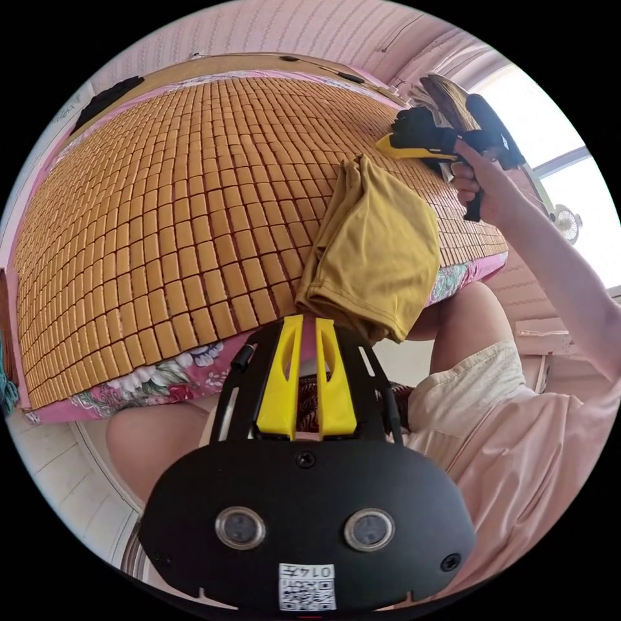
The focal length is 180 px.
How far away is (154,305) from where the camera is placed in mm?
164

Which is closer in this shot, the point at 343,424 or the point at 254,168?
the point at 343,424

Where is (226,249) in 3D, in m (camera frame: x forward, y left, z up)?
(0.198, 0.105, 0.081)

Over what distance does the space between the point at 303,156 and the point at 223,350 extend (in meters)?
0.336

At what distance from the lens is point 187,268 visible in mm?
182

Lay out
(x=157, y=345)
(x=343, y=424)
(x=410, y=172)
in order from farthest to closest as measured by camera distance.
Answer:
1. (x=410, y=172)
2. (x=157, y=345)
3. (x=343, y=424)

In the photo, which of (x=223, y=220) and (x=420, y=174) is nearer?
(x=223, y=220)

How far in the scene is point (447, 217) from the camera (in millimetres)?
367

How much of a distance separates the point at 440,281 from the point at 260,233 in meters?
0.357

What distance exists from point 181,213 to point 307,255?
18.4cm

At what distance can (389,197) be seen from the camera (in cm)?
26.6

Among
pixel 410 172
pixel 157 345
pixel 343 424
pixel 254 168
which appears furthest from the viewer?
pixel 410 172

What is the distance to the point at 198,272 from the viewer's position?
18.6 centimetres

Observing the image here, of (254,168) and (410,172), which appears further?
(410,172)

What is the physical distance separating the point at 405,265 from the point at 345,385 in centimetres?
27.0

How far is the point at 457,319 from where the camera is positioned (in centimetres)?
34.9

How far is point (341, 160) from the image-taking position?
0.270 metres

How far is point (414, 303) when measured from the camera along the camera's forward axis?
289 mm

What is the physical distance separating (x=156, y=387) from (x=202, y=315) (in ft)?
0.368

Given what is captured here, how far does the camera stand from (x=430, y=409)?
22.7 cm

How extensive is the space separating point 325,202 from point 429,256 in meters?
0.220

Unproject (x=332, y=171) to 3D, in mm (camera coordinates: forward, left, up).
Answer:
(260, -34, 253)

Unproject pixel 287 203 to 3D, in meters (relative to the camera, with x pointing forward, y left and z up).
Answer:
(0.227, 0.036, 0.159)
